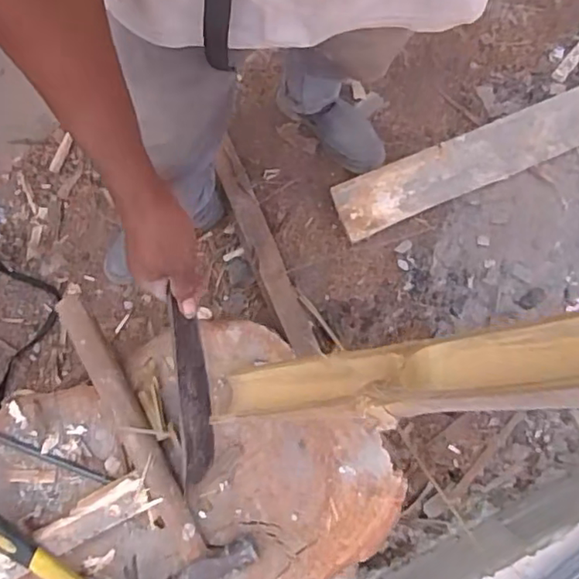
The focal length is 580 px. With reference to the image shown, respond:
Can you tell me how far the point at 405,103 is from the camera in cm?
125.1

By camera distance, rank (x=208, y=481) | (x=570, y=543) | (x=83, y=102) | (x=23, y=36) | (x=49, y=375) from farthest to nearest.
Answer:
1. (x=49, y=375)
2. (x=570, y=543)
3. (x=208, y=481)
4. (x=83, y=102)
5. (x=23, y=36)

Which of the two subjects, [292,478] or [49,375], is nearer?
[292,478]

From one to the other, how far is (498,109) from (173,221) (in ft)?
3.19

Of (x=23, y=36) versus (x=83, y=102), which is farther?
(x=83, y=102)

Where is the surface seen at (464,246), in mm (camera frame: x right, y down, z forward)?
(355, -91, 1205)

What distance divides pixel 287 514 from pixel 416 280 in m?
0.69

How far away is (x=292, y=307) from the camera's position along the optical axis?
3.790 ft

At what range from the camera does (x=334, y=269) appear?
1205 millimetres

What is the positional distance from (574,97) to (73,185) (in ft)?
3.50

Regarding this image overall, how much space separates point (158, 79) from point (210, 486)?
0.44m

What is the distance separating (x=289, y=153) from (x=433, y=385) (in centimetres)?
94.9

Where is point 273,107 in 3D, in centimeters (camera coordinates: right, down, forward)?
(-3.6, -40.2, 125.3)

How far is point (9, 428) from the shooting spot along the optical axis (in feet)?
2.04

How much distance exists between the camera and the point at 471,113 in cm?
123.7

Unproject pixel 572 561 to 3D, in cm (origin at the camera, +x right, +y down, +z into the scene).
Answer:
(40.6, 38.9, 88.6)

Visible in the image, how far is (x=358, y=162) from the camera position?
1191 millimetres

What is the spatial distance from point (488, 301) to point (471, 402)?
0.95 meters

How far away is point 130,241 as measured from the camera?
0.50m

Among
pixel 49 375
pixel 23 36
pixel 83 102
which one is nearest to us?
pixel 23 36

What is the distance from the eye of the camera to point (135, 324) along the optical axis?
116.7cm

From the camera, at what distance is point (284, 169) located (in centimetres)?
122.9

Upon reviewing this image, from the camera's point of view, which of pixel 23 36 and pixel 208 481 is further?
pixel 208 481
